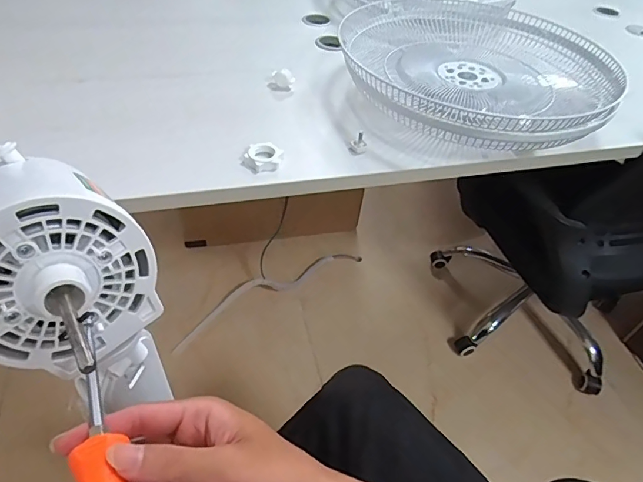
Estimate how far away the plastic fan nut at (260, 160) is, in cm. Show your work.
Opposite edges: (241, 158), (282, 158)
Real size ~ 5.8 cm
Size in pixels = 282 - 241 = 41 px
Focal length ~ 450 px
Depth = focal length * real size / size in pixels = 450 * 5.8 / 41 = 63.7 cm
